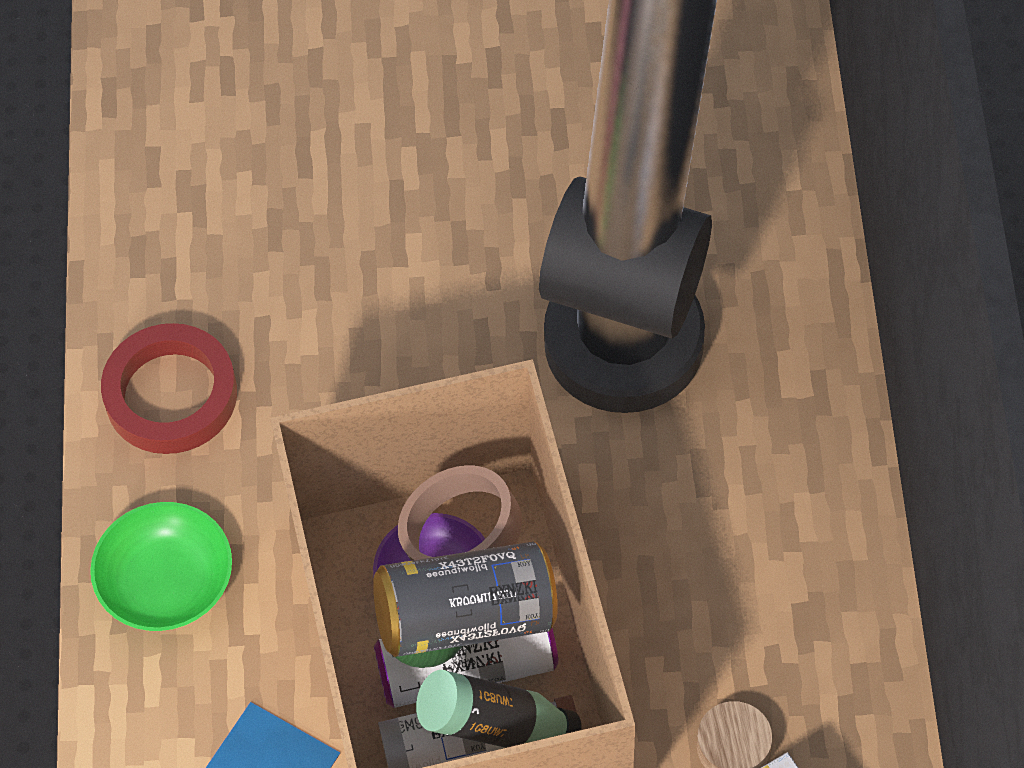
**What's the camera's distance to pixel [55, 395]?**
3.23 meters

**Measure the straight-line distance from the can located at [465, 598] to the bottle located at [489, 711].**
0.08 meters

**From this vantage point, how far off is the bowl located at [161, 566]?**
2.10 meters

